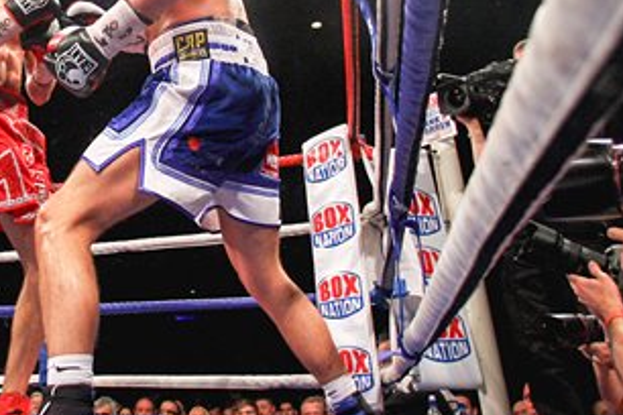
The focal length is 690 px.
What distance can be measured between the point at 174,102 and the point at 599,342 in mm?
1463

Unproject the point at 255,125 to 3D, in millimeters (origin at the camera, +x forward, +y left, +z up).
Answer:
(1510, 124, 181)

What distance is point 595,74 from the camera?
15.0 inches

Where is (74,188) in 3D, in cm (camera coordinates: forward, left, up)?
(137, 48, 4)

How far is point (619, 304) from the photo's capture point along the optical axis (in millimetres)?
1674

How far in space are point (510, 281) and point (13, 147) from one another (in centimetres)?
196

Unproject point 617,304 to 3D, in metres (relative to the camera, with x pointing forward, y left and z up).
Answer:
(1.67, -0.66, -0.20)

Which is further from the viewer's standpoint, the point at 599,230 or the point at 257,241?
the point at 599,230

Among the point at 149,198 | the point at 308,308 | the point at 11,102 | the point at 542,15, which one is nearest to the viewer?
the point at 542,15

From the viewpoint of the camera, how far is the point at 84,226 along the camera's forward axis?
1.37m

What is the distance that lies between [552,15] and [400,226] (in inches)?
65.8

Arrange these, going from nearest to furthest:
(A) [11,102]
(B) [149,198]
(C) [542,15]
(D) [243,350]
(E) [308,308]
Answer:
1. (C) [542,15]
2. (B) [149,198]
3. (E) [308,308]
4. (A) [11,102]
5. (D) [243,350]

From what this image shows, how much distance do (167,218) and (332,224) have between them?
883cm

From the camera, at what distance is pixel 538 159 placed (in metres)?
0.48

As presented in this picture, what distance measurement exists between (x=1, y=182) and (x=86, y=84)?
0.78 meters

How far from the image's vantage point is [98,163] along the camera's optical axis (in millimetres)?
1380

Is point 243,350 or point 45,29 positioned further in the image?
point 243,350

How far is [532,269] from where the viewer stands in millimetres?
2866

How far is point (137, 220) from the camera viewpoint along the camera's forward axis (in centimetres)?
1120

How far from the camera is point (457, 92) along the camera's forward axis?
4.66ft

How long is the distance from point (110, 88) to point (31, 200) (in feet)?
24.1

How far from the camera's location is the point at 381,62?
1.39m

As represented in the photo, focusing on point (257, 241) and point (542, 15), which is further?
point (257, 241)
